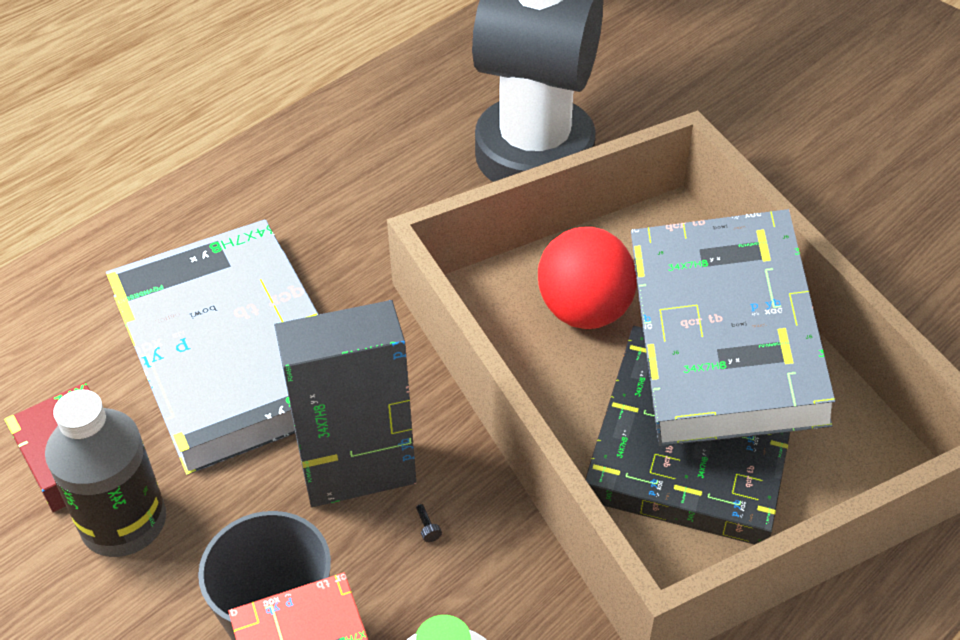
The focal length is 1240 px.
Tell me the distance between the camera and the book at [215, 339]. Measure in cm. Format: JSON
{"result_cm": 97.7}
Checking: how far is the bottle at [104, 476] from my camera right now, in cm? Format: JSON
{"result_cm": 81.3}
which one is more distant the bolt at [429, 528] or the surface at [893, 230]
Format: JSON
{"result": "surface at [893, 230]"}
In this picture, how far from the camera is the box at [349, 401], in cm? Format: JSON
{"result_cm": 82.8}
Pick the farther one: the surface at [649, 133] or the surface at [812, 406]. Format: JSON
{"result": "surface at [649, 133]"}
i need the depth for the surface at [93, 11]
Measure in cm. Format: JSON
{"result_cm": 260.7}
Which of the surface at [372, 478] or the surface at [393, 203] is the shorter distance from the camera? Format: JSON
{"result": "surface at [372, 478]"}
